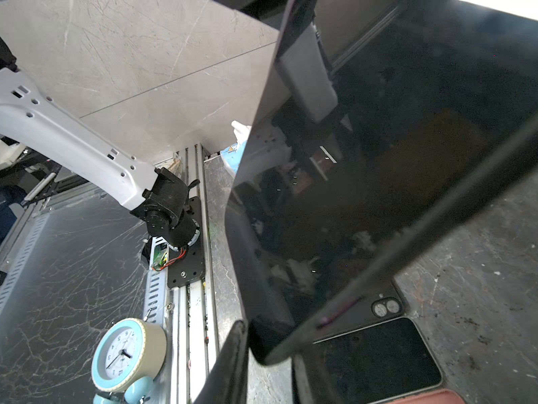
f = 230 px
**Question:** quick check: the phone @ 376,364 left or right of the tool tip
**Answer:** My answer: right.

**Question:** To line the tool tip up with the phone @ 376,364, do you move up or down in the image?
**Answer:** That's a move down.

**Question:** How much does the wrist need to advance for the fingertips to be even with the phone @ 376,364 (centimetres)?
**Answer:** Around 11 cm forward.

